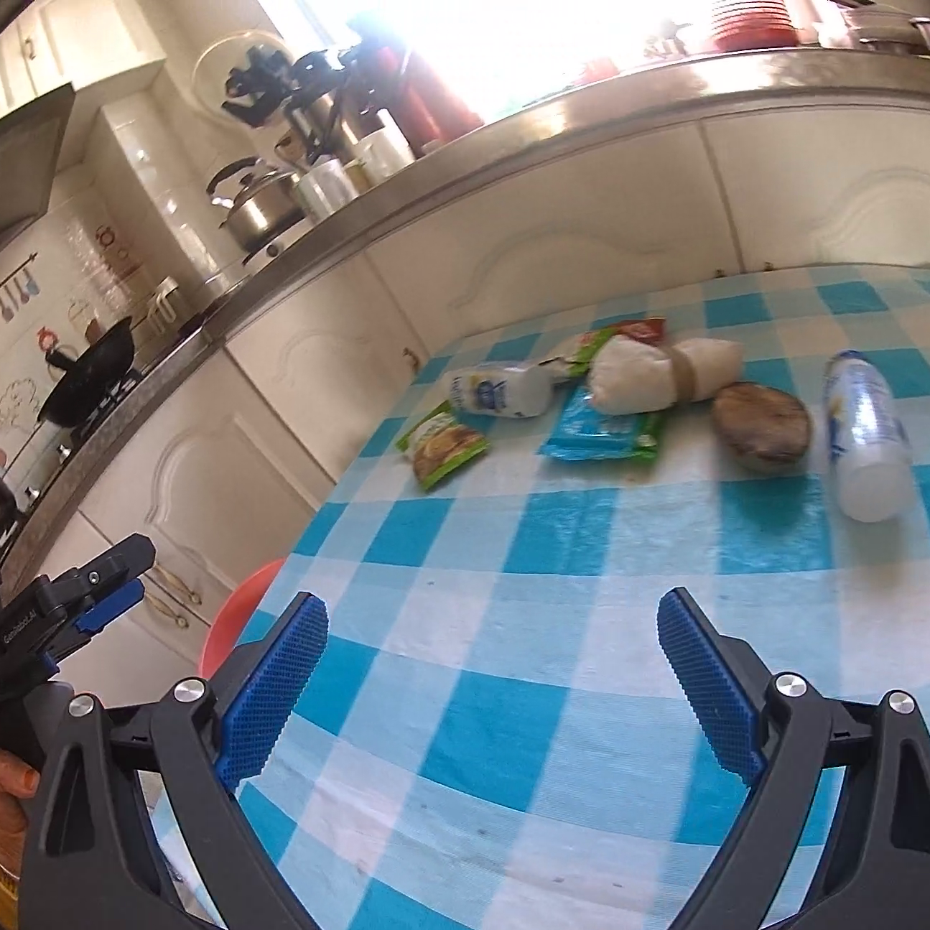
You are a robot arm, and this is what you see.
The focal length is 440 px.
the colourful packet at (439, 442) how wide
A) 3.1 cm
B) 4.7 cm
B

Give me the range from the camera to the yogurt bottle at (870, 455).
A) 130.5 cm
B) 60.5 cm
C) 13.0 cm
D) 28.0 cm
C

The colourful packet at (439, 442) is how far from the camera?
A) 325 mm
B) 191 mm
A

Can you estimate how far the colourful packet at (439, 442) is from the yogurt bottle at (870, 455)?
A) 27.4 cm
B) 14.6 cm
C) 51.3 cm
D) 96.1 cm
A

